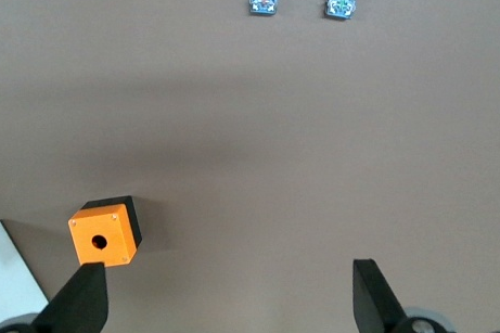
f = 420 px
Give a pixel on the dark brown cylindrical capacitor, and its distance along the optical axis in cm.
not in this picture
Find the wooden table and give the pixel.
wooden table not visible
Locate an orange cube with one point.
104,233
